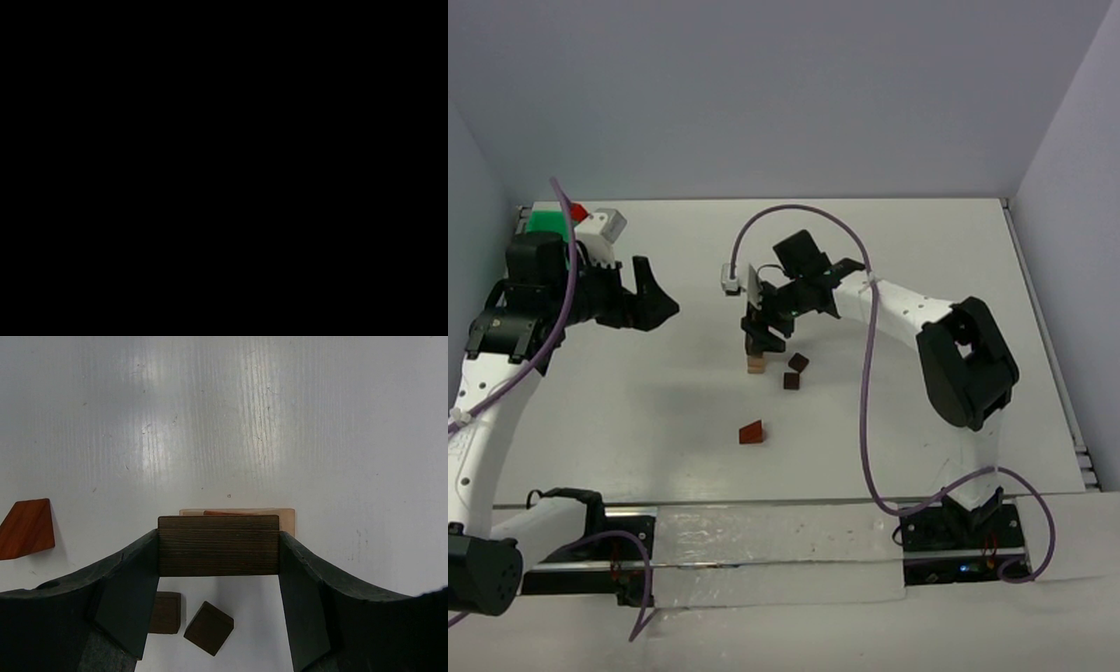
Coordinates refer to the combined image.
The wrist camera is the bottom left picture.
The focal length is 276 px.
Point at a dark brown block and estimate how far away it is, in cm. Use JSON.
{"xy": [218, 539], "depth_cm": 13.4}
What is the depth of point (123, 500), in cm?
22.9
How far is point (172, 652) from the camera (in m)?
0.232
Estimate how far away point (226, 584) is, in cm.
22.9
